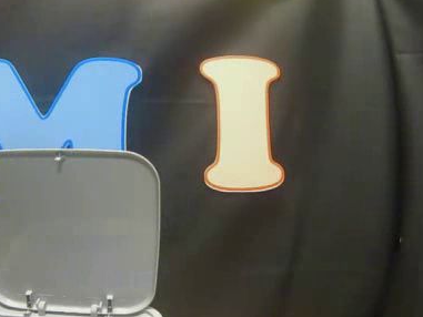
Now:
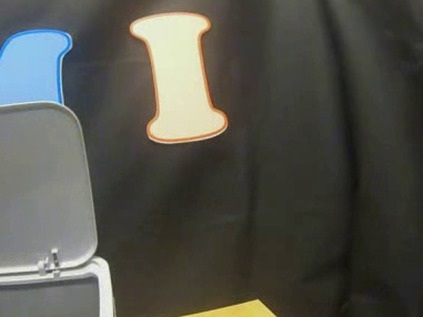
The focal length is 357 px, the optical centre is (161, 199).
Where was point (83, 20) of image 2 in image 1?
[154, 53]
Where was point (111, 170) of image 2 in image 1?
[164, 210]
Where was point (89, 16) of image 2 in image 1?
[160, 48]
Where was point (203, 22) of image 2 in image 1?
[273, 70]
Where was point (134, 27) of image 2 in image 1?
[205, 66]
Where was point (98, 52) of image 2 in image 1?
[166, 89]
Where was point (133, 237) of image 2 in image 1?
[175, 279]
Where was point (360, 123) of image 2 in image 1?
[409, 187]
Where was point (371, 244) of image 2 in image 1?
[400, 306]
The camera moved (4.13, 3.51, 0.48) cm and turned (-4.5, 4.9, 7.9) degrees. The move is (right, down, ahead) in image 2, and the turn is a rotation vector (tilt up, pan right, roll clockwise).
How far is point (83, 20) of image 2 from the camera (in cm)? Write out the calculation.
Match in image 1: (154, 53)
Lens distortion: too large to triangulate
Depth ≈ 57.6 cm
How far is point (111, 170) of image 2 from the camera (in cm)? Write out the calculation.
Match in image 1: (164, 210)
Lens distortion: too large to triangulate
Depth ≈ 64.6 cm
